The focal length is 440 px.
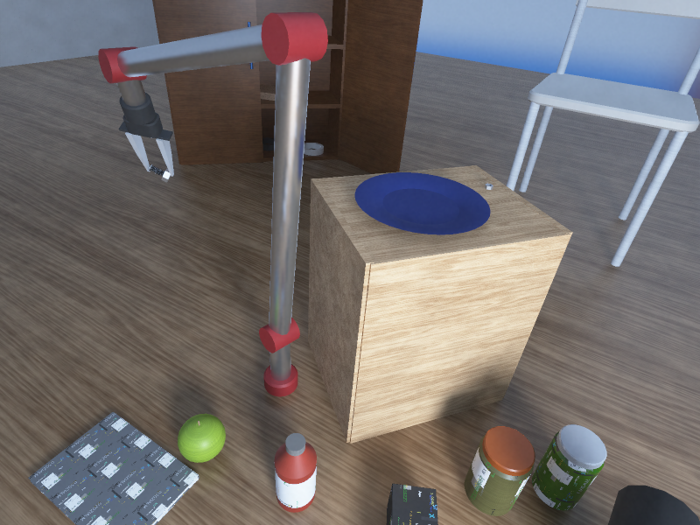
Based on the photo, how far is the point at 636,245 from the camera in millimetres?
1508

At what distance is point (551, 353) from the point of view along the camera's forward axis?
3.445 ft

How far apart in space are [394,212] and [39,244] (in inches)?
44.61

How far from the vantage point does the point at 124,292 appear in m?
1.125

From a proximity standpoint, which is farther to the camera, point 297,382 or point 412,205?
point 297,382

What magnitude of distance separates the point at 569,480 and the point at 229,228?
1.132m

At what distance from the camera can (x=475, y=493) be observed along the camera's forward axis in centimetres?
71.9

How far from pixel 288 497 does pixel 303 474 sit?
6.4 centimetres

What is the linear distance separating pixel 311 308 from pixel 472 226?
42.2 centimetres

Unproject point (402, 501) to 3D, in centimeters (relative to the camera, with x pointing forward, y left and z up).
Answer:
(66.3, -7.9, -36.4)

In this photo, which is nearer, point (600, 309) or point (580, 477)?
point (580, 477)

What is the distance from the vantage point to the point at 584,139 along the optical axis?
8.069 feet

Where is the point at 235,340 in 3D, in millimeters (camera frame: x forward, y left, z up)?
(1013, 265, -182)

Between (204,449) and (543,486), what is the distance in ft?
1.887

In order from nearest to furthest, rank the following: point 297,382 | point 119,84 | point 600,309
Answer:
point 119,84 → point 297,382 → point 600,309

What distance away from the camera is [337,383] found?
0.822 metres

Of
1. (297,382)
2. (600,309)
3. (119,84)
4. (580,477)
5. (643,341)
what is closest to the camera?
(580,477)

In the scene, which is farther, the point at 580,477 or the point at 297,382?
the point at 297,382

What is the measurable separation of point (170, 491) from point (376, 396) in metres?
0.372

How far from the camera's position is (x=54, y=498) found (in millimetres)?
693

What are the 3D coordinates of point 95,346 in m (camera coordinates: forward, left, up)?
(0.969, 0.565, -0.188)

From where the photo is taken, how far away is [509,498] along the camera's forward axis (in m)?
0.690

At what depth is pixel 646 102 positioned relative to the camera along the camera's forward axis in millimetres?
1269
